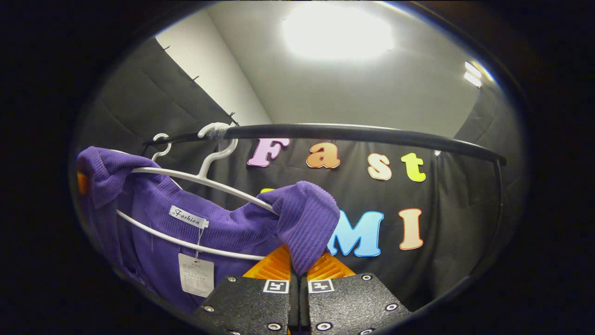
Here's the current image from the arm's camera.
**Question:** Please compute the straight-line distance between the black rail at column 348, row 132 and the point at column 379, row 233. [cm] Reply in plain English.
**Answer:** The 3D distance between the black rail at column 348, row 132 and the point at column 379, row 233 comes to 76.8 cm.

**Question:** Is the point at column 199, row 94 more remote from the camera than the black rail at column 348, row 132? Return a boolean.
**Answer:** True

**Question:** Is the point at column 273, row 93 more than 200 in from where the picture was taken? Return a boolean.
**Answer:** False

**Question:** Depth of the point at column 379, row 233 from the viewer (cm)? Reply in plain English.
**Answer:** The point at column 379, row 233 appears at a camera distance of 64.9 cm.

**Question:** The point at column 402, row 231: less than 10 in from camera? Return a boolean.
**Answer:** False

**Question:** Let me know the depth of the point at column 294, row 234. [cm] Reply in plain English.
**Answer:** The distance from the camera to the point at column 294, row 234 is 11.2 cm.

